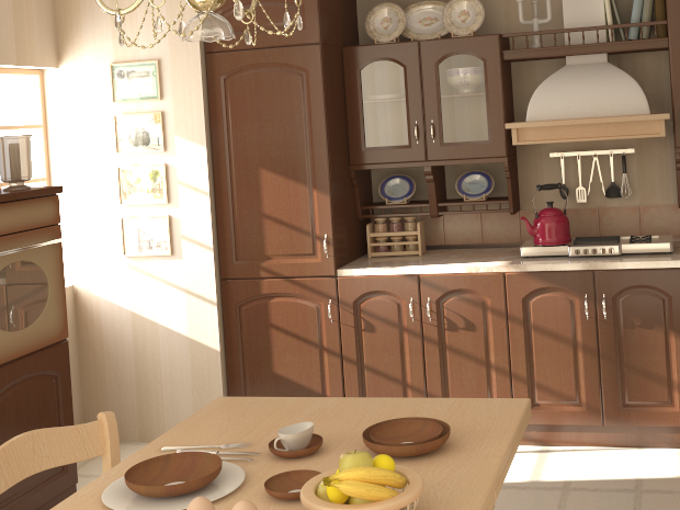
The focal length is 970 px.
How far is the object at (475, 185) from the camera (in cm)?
494.1
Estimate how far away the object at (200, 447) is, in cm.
234.5
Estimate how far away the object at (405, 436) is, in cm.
224.4
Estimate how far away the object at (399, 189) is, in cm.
504.0
